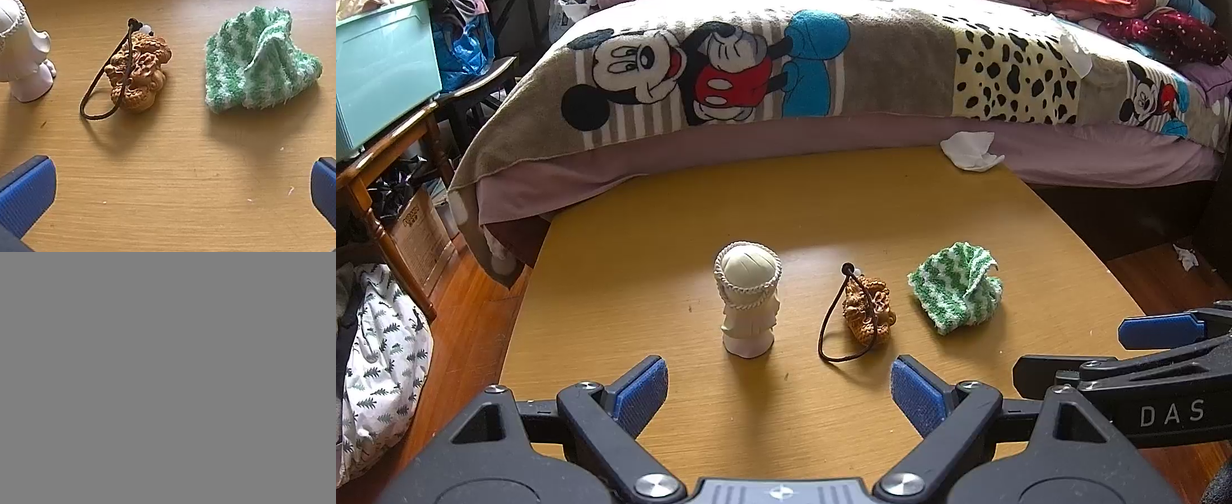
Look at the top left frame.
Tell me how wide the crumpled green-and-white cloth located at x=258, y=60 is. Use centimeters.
7.0
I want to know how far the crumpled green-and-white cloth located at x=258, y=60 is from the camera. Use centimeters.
27.7
